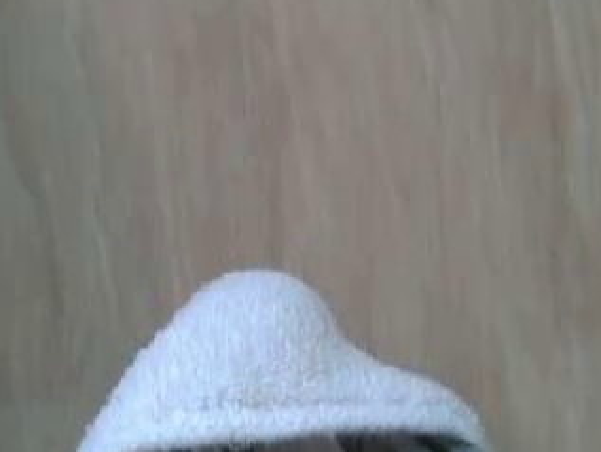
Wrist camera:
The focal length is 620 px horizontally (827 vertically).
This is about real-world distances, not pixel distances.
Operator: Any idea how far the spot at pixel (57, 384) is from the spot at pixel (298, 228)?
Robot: 17.7 cm.
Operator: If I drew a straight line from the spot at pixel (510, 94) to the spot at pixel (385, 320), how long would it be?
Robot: 12.0 cm.
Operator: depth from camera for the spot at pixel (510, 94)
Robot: 35.0 cm.
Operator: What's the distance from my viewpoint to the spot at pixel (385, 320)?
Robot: 37.2 cm.
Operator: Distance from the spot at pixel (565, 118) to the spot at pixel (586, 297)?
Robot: 7.7 cm.
